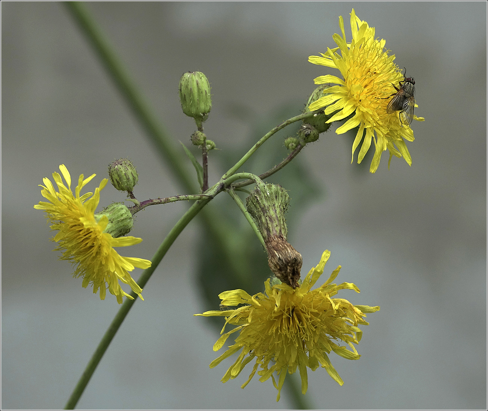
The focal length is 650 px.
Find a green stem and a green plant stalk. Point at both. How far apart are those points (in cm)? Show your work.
Green stem: at (130, 303), depth ≈ 11.2 cm
Green plant stalk: at (264, 139), depth ≈ 10.2 cm
Difference across the image ≈ 3.6 cm
Depth difference = 11.2 − 10.2 = 1.0 cm
Total distance = √(difference across the image² + depth difference²) = √(3.6² + 1.0²) = 3.7 cm
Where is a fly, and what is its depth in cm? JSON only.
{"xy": [403, 100], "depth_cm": 10.5}
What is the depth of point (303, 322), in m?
0.101
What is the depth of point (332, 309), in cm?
10.0
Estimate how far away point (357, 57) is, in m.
0.107
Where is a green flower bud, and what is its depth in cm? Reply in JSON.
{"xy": [275, 230], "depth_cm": 9.7}
